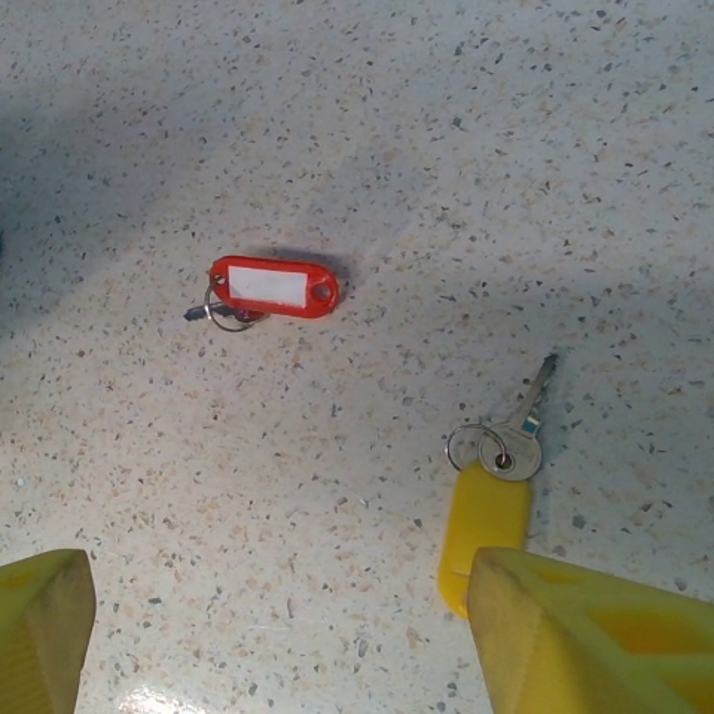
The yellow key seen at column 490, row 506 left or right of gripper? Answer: right
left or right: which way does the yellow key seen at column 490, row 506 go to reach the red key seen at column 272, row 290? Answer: left
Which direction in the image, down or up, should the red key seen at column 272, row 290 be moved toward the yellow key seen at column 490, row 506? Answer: down
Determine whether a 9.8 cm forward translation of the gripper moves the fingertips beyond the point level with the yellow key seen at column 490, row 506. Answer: yep
